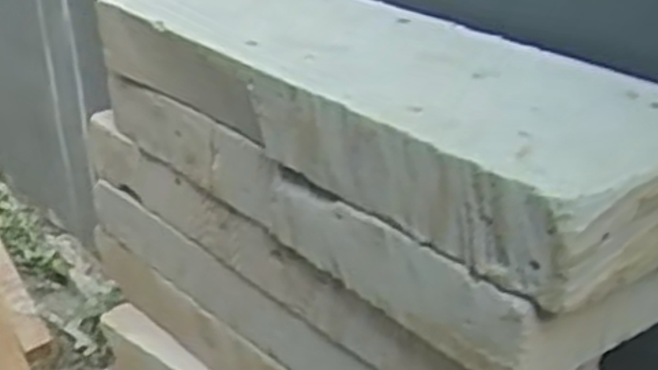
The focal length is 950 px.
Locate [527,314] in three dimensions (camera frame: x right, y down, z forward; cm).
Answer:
(11.8, 7.7, 56.3)

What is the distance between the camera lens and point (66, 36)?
60.43 inches

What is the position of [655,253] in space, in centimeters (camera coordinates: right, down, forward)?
(20.0, 4.2, 58.2)

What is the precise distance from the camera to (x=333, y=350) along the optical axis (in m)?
0.80

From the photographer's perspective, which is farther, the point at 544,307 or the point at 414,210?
the point at 414,210

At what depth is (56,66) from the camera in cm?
161.1

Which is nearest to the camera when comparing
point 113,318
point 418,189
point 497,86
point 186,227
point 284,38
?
point 418,189

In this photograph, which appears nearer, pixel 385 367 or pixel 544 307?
pixel 544 307

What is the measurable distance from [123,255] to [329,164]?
48.5 centimetres

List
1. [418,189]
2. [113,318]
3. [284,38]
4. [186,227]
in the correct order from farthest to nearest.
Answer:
1. [113,318]
2. [186,227]
3. [284,38]
4. [418,189]

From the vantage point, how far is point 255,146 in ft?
2.56

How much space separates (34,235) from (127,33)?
1076 mm

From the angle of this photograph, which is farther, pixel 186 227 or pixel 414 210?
pixel 186 227

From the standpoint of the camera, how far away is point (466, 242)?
0.59 m

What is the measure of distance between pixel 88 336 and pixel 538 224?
126.0cm

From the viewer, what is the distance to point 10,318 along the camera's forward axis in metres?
1.10

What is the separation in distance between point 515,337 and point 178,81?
416mm

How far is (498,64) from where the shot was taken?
28.40 inches

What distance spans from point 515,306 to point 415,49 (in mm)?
261

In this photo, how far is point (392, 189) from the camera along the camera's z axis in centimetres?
65.1

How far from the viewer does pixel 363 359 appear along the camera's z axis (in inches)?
30.12

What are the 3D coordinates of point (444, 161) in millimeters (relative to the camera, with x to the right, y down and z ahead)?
(71, -14, 586)

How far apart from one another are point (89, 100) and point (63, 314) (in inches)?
16.65
